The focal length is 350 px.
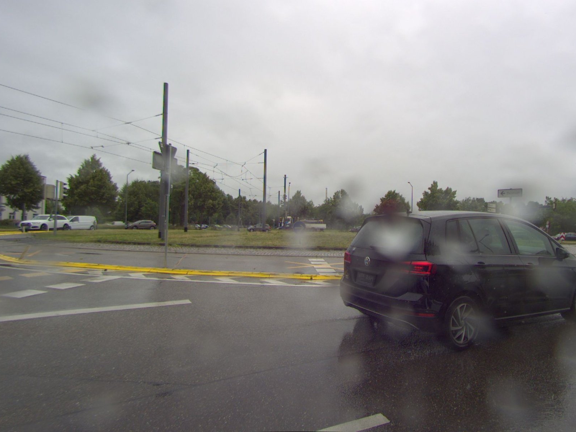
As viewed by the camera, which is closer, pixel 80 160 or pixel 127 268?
pixel 127 268

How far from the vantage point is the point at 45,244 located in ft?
49.0

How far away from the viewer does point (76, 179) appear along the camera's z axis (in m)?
58.9

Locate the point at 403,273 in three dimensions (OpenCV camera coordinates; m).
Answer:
(1.19, 0.57, 3.59)

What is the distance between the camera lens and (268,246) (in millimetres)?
14788

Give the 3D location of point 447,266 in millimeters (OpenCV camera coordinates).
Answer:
(1755, 532, 3814)

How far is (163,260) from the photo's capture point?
960cm

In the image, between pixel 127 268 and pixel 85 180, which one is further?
pixel 85 180

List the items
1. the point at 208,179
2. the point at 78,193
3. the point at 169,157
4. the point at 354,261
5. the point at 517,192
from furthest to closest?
the point at 208,179 > the point at 78,193 > the point at 517,192 > the point at 169,157 > the point at 354,261

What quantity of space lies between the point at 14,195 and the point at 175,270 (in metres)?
68.0

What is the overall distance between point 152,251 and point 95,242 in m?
4.32

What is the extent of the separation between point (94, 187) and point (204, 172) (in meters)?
20.5

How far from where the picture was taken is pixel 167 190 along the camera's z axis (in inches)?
378

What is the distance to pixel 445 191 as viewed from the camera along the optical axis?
67.1 metres

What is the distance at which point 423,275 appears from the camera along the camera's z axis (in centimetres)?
363

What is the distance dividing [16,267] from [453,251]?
373 inches

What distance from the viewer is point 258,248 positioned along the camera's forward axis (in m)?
13.4

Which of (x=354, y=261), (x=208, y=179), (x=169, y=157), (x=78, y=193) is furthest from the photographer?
(x=208, y=179)

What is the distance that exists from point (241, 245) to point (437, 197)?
5907 cm

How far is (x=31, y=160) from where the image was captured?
62620 millimetres

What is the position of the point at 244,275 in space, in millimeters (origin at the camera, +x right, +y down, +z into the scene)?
(-1012, 1343, 8340)

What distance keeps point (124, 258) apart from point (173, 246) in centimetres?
284

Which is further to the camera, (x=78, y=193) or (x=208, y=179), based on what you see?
(x=208, y=179)
